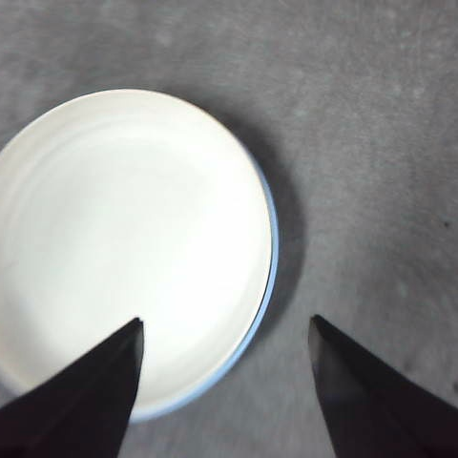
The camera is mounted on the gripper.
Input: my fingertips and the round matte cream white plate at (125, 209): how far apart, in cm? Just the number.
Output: 18.9
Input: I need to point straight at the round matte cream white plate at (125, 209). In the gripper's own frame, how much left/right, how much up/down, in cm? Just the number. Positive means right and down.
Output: [-6.9, 2.2]
